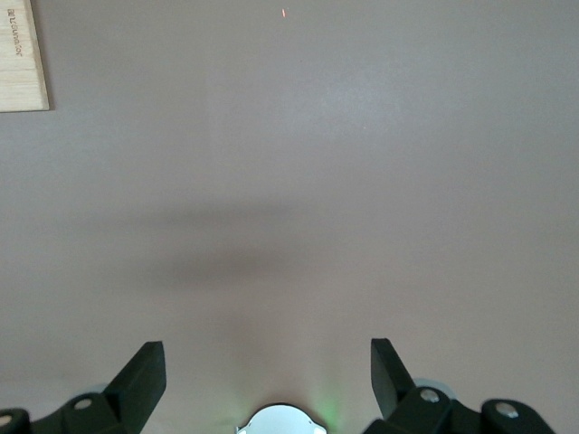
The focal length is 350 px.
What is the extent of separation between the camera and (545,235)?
63.8 centimetres

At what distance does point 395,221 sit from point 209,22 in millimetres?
469

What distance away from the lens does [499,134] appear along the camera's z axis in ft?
1.982

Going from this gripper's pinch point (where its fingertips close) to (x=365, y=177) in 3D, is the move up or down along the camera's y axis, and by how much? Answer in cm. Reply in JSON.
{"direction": "up", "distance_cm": 13.2}

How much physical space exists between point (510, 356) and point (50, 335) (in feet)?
3.018

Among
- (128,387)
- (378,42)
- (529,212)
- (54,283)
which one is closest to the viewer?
(128,387)

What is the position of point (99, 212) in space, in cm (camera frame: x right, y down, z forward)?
(-35.7, -1.2, 64.4)

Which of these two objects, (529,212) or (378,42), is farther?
(529,212)

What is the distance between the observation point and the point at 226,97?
0.601m

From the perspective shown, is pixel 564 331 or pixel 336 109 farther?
pixel 564 331

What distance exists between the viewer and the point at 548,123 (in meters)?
0.599

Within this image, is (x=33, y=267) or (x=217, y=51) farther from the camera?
(x=33, y=267)

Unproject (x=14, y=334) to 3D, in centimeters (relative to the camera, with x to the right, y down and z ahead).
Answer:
(-55.6, 23.2, 69.6)

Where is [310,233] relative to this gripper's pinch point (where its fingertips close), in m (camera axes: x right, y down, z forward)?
(0.046, -0.032, 0.482)

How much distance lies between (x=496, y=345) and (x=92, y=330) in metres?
0.800

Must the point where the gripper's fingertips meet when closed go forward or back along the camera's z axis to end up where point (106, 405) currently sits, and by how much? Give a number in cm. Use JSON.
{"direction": "back", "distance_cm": 5.9}

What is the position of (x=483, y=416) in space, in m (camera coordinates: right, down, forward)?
(0.054, 0.056, 0.098)

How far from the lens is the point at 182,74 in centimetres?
59.5

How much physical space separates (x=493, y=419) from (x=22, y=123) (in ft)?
2.550

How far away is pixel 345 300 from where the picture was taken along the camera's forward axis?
0.671 metres

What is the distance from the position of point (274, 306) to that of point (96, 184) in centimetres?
40.0

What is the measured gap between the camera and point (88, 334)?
0.694 metres

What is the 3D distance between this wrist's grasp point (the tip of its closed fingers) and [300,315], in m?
0.531

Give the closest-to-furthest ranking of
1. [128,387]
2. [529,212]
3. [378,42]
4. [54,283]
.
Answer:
[128,387] < [378,42] < [529,212] < [54,283]

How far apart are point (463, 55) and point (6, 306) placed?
96.5 cm

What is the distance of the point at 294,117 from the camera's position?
60.5 centimetres

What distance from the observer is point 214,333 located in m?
0.689
